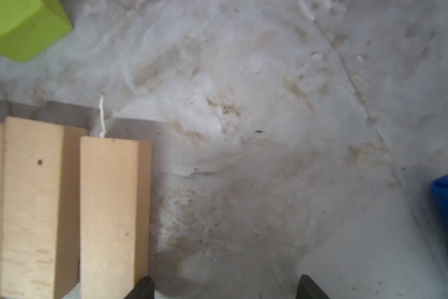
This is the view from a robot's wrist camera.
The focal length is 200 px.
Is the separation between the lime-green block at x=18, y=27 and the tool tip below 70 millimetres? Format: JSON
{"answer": false}
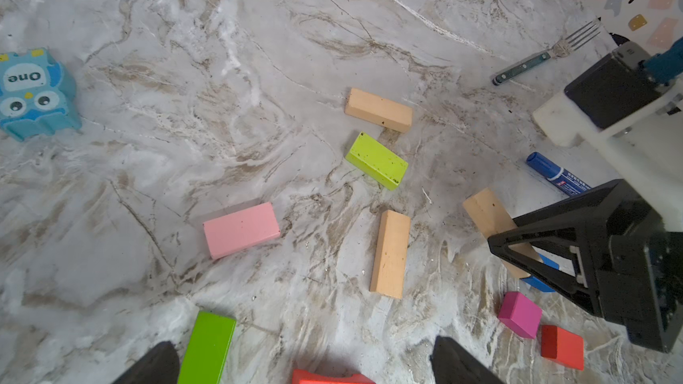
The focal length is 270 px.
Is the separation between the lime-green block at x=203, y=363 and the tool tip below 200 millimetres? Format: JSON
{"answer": true}
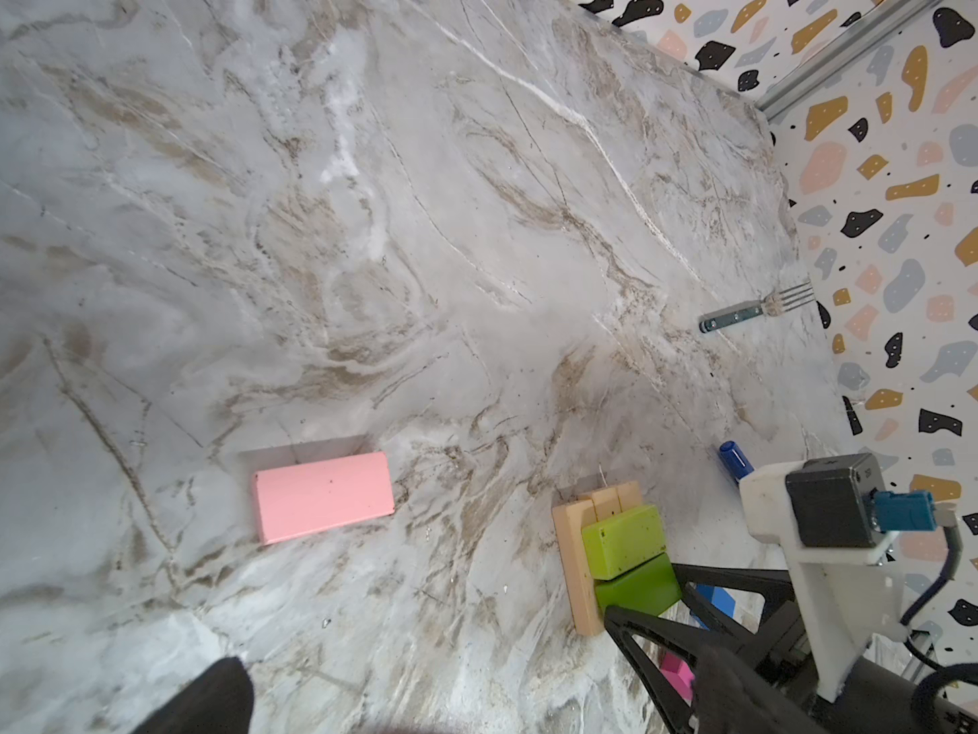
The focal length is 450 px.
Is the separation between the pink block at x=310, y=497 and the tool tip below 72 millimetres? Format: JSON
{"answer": false}
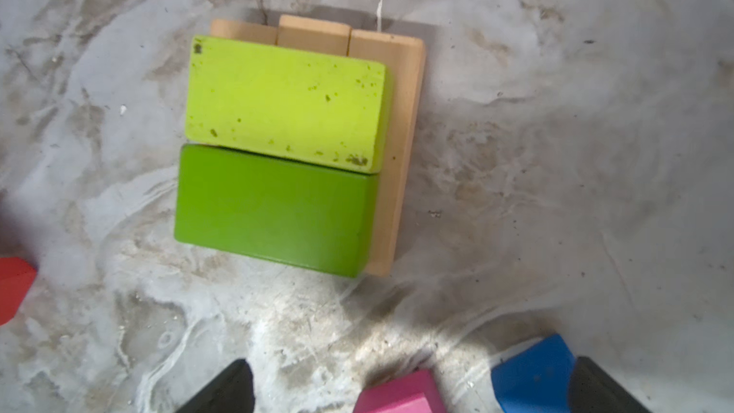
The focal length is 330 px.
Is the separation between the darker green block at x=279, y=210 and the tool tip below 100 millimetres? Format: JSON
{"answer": true}
